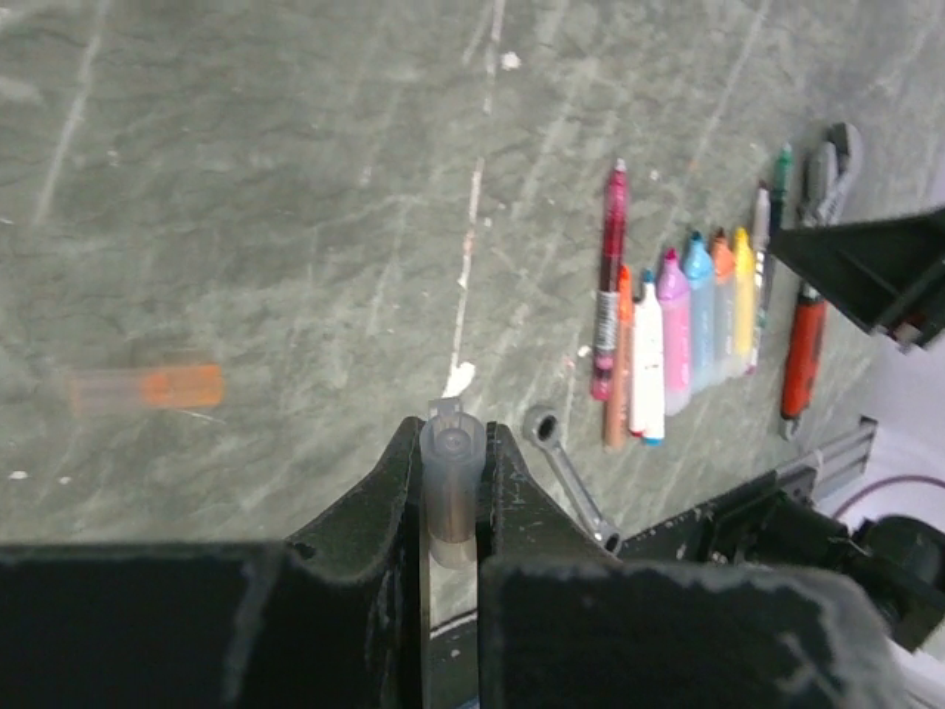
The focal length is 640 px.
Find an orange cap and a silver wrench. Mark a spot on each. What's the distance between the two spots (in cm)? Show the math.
Orange cap: at (721, 254), depth ≈ 36.8 cm
Silver wrench: at (542, 429), depth ≈ 31.6 cm
Difference across the image ≈ 14.3 cm
Depth difference = 36.8 - 31.6 = 5.2 cm
Total distance = √(difference across the image² + depth difference²) = √(14.3² + 5.2²) = 15.2 cm
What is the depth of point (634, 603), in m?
0.033
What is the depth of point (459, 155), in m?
0.237
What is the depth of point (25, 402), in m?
0.167
